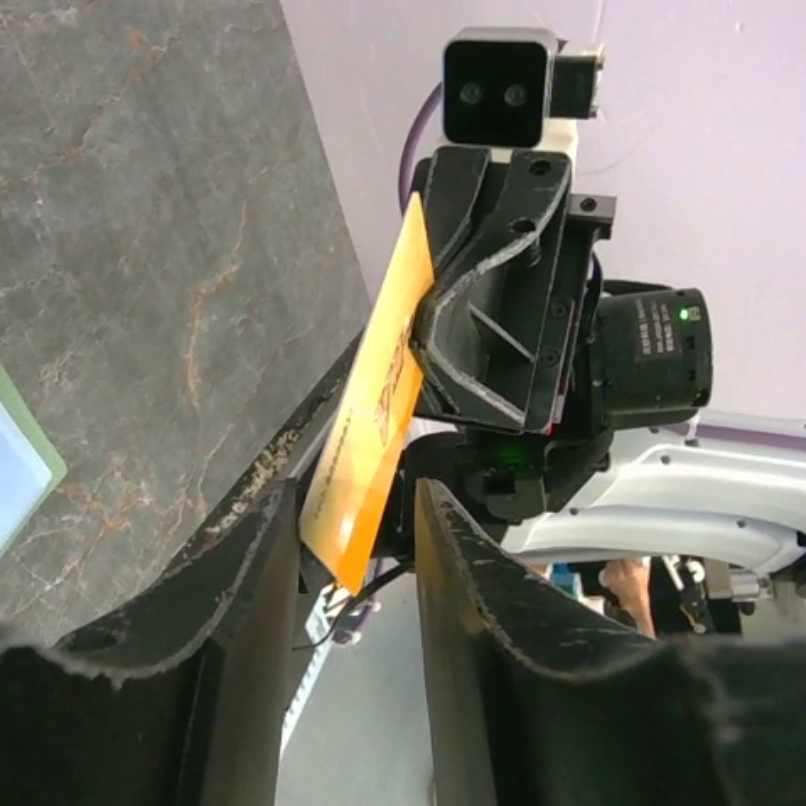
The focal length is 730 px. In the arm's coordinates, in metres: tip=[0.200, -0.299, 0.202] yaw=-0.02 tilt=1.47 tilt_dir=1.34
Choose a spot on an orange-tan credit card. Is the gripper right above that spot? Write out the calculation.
Orange-tan credit card: pixel (361, 454)
Where the gripper would land: (331, 501)
Gap right in the picture ~ 0.009 m
Gap up in the picture ~ 0.013 m
Picture right, in the arm's axes = (cos(yaw), sin(yaw)) = (cos(-0.02), sin(-0.02)) = (1.000, -0.020)
Picture up, in the arm's axes = (-sin(yaw), cos(yaw)) = (0.020, 1.000)
Move = gap right * picture right + gap up * picture up = 0.009 * (1.000, -0.020) + 0.013 * (0.020, 1.000) = (0.009, 0.013) m
New position = tip + move = (0.200, -0.299) + (0.009, 0.013) = (0.209, -0.286) m
Length of the move = sqrt(0.009**2 + 0.013**2) = 0.016 m
Lined up (within 0.02 m)? 0.016 < 0.02, so yes
